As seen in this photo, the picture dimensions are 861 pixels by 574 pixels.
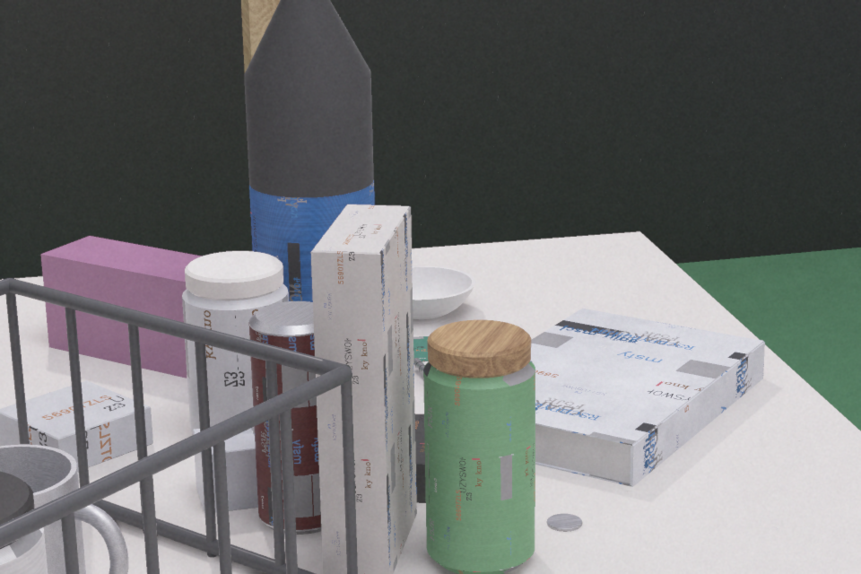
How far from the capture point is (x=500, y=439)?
1.01m

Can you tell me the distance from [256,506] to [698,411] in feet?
1.02

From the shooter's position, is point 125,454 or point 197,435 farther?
point 125,454

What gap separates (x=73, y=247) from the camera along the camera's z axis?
140.8cm

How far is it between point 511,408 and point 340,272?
0.12 metres

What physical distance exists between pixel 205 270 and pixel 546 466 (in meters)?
0.26

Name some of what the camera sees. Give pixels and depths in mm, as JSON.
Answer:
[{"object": "box", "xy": [381, 382], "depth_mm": 993}]

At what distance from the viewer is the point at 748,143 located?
4.03 m

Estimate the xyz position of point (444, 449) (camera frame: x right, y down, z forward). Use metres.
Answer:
(0.008, 0.092, 1.017)

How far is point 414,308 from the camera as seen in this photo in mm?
1441

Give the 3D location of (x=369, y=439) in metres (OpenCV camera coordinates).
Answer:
(-0.034, 0.084, 1.005)

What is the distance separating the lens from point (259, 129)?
1238 mm

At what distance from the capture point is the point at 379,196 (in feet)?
12.69

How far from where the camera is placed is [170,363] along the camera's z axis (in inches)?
53.20

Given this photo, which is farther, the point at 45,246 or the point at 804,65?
the point at 804,65

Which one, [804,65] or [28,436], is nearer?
[28,436]

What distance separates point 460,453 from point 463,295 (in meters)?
0.45

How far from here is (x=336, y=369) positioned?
960 millimetres
